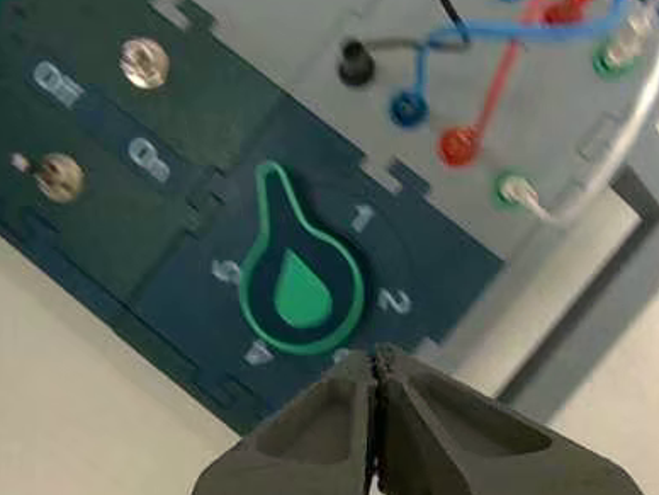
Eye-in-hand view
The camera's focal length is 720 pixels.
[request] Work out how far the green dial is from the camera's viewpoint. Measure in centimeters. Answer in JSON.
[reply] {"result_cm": 24.1}
